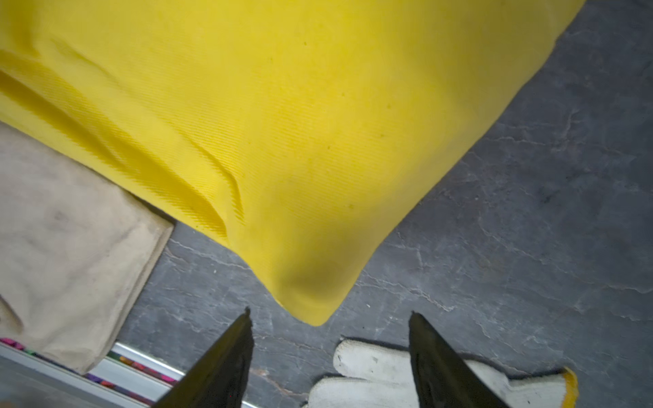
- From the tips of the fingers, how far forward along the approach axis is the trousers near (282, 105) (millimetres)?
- That'd be 46 mm.
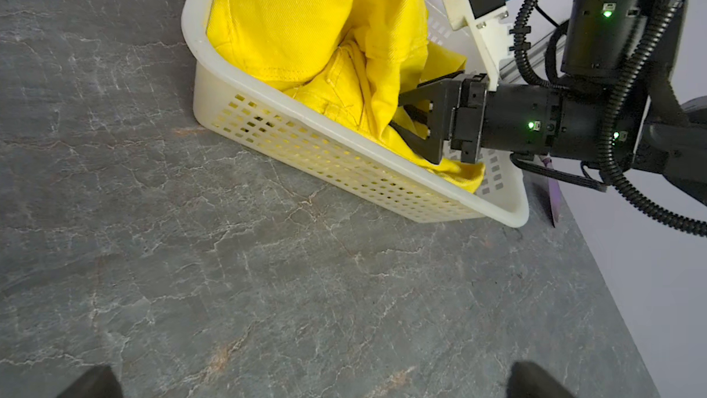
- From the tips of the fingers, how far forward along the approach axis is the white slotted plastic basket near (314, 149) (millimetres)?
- That'd be 228 mm.
